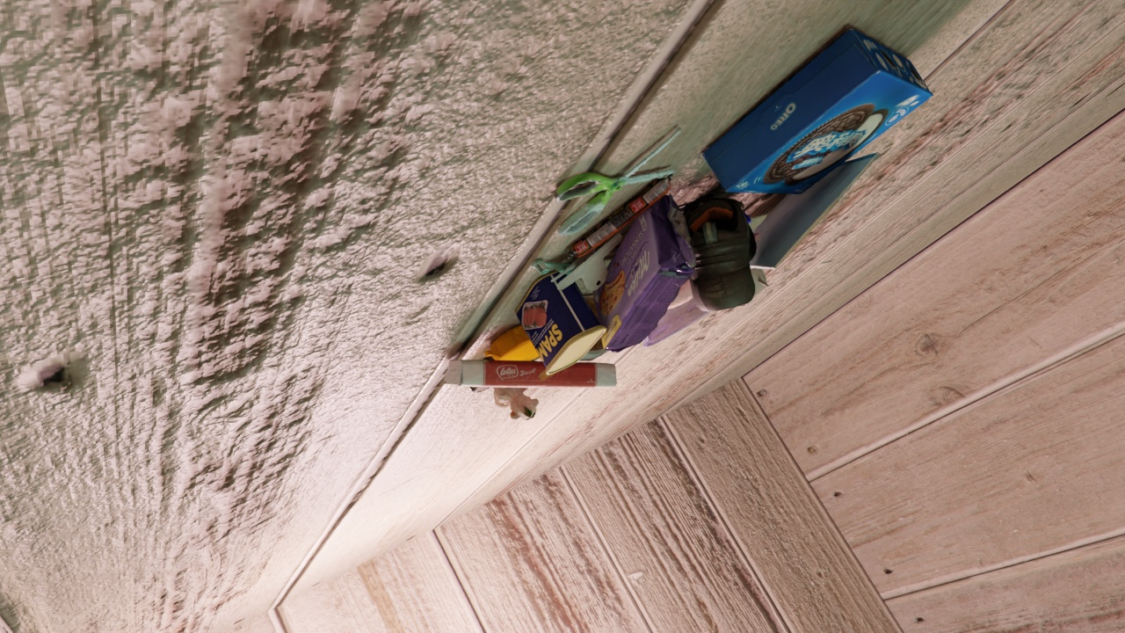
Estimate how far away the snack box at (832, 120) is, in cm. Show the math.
Opposite edges: (726, 191), (900, 54)
Real size ≈ 25.1 cm
Size in the image = √((900 - 726)² + (191 - 54)²) = 221 px
Focal length ≈ 810 px
Depth = focal length · real size / size in the image = 810 · 25.1 / 221 = 92.0 cm
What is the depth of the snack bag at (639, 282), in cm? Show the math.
Opposite edges: (685, 224), (601, 345)
Real size ≈ 17.4 cm
Size in the image = √((685 - 601)² + (345 - 224)²) = 147 px
Depth = focal length · real size / size in the image = 810 · 17.4 / 147 = 95.9 cm
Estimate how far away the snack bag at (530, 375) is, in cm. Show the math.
Opposite edges: (444, 373), (616, 374)
Real size ≈ 23.4 cm
Size in the image = √((616 - 444)² + (374 - 373)²) = 172 px
Depth = focal length · real size / size in the image = 810 · 23.4 / 172 = 110.2 cm
